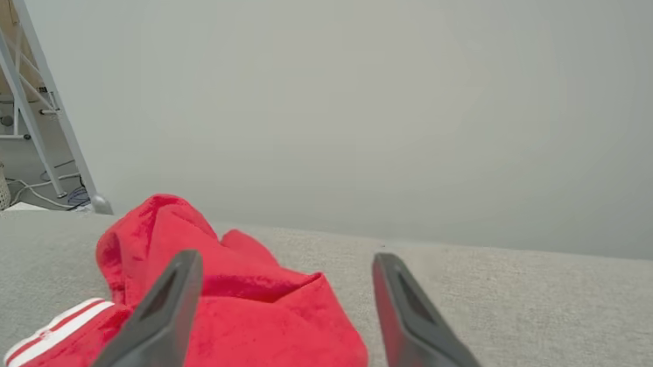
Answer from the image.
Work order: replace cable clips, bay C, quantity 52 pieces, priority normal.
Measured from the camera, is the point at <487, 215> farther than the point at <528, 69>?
yes
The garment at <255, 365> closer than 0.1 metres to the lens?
no
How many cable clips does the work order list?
The work order lists 52 pieces.
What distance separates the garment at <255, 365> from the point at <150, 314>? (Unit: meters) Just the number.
0.143
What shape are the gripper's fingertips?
Tapered with rounded tips
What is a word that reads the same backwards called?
It is called a palindrome.
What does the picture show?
A robot gripper is over a crumpled red cloth item with white stripes on a grey surface, with a plain pale panel behind it.
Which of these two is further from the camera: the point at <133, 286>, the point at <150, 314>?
point at <133, 286>
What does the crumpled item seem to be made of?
Soft fabric
